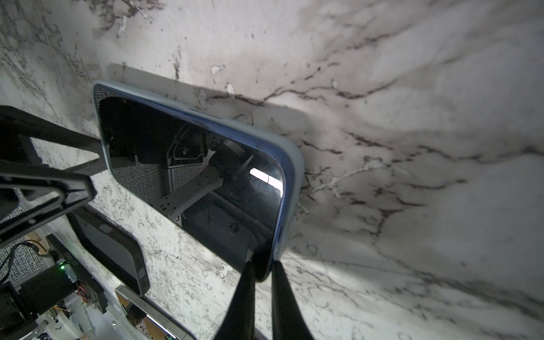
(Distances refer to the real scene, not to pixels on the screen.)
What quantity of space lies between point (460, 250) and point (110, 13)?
20.2 cm

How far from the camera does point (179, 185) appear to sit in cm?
12.1

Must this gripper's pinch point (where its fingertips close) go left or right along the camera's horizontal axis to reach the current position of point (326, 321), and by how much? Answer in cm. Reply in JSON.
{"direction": "right", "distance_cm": 3.6}

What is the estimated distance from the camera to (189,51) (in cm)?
9.5

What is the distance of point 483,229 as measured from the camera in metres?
0.062

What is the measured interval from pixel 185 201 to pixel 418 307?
12.7cm

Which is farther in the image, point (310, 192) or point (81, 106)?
point (81, 106)

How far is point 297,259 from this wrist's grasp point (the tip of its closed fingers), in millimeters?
21

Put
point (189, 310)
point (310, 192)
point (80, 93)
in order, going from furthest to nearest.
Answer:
1. point (189, 310)
2. point (80, 93)
3. point (310, 192)

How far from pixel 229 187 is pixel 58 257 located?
525 millimetres

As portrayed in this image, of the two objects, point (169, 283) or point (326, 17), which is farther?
point (169, 283)

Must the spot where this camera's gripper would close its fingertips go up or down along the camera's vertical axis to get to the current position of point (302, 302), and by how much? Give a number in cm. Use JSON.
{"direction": "down", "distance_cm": 2.6}

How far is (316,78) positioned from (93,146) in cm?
17.2

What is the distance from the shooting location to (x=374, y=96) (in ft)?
0.212

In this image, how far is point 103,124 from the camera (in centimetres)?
13.1

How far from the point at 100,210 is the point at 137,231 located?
0.076m

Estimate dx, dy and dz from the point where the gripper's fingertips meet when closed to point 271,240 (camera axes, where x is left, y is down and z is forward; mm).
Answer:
(-5, -12, 7)

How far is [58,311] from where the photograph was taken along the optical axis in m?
0.651

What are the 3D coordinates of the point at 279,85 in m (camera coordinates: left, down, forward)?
(-0.007, -0.030, 0.079)

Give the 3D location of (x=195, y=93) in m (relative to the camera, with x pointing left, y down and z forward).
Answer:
(0.037, -0.035, 0.101)

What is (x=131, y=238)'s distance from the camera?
20.5cm

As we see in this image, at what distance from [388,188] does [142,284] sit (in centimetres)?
25.9

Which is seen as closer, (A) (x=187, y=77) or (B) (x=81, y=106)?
(A) (x=187, y=77)

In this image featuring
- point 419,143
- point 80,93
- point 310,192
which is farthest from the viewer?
point 80,93

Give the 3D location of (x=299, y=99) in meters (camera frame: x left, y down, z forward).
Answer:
(-0.014, -0.024, 0.077)

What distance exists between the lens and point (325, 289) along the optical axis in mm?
100

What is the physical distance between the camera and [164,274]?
19.3cm
